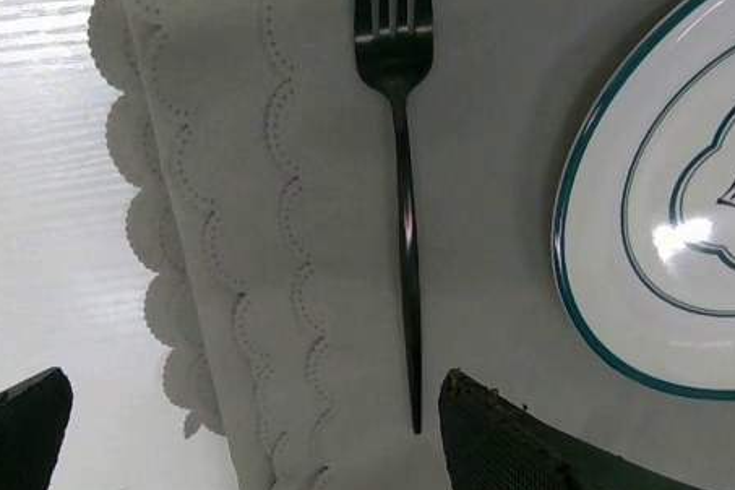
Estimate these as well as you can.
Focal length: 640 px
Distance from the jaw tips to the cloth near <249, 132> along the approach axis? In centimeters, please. 11.3 cm
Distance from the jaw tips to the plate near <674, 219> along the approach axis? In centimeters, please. 10.2 cm
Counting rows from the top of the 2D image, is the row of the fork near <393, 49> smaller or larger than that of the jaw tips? smaller
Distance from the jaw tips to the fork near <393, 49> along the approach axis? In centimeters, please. 12.4 cm
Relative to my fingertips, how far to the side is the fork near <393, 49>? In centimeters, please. 4.5 cm right
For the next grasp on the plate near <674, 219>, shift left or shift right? right
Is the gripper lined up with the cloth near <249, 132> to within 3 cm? yes
